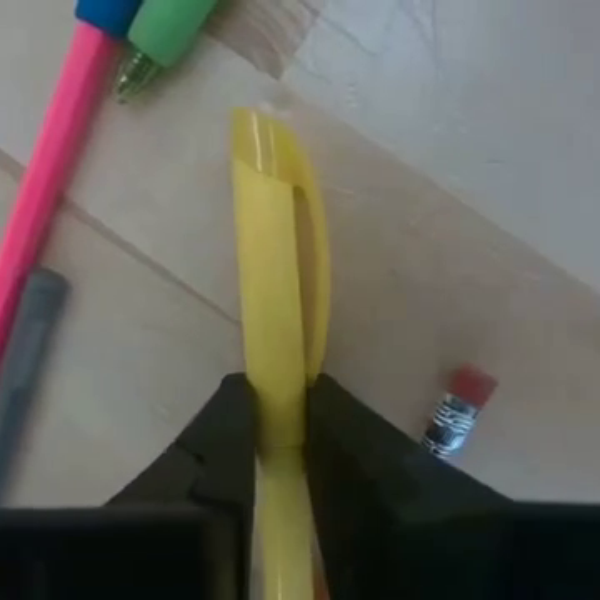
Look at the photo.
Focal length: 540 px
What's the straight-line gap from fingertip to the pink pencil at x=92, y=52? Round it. 8 centimeters.
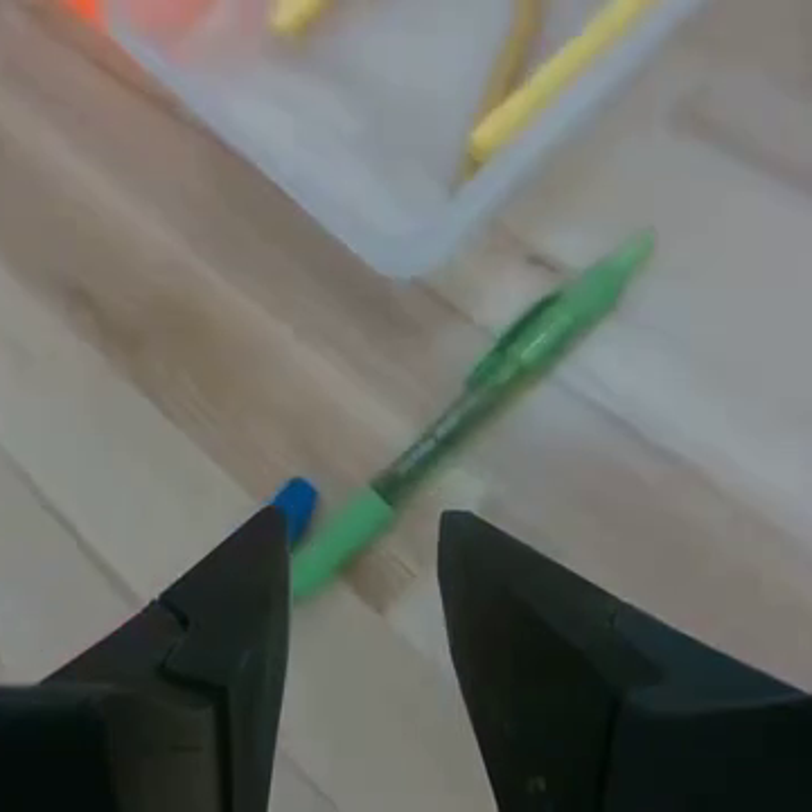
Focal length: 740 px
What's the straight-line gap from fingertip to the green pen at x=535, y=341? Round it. 10 centimeters.
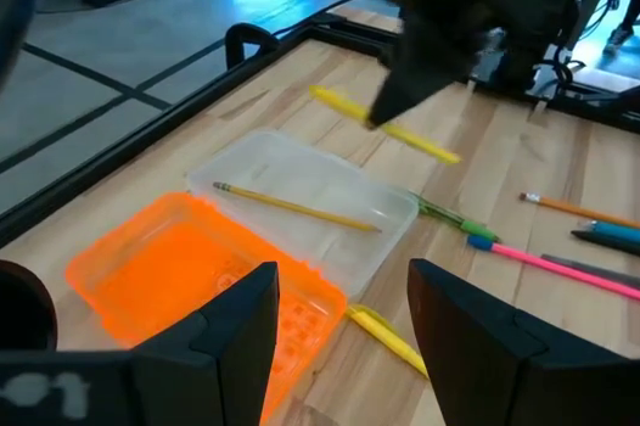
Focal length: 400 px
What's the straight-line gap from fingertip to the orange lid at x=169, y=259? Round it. 30 centimeters.
